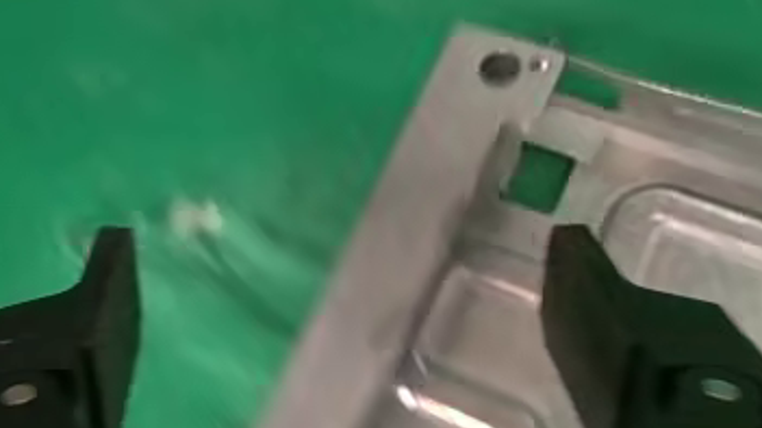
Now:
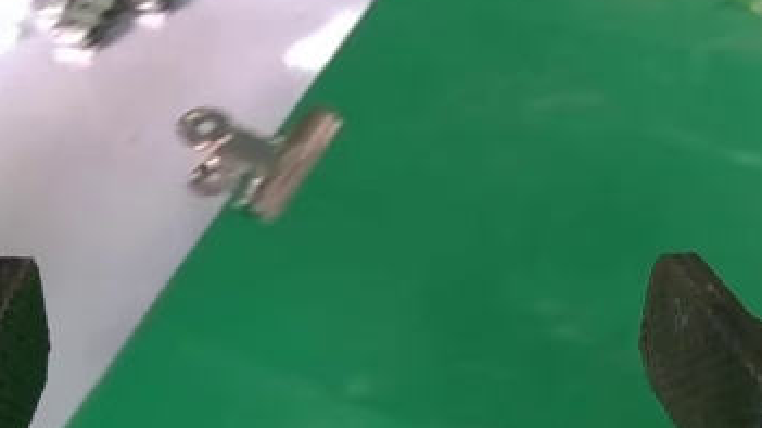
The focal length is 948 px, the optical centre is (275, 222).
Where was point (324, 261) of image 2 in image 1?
out of view
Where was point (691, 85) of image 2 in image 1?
out of view
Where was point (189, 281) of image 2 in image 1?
out of view
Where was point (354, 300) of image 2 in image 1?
out of view
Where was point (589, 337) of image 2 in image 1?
out of view
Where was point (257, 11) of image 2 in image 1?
out of view
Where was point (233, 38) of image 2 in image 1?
out of view
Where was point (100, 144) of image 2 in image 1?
out of view
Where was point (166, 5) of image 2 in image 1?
out of view
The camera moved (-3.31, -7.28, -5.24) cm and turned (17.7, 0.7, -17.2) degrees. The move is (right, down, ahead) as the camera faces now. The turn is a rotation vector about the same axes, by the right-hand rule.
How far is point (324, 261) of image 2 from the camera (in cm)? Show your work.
In image 1: out of view, so can't triangulate
Estimated depth ≈ 38.4 cm
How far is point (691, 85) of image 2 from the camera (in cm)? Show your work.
In image 1: out of view, so can't triangulate
Estimated depth ≈ 45.9 cm
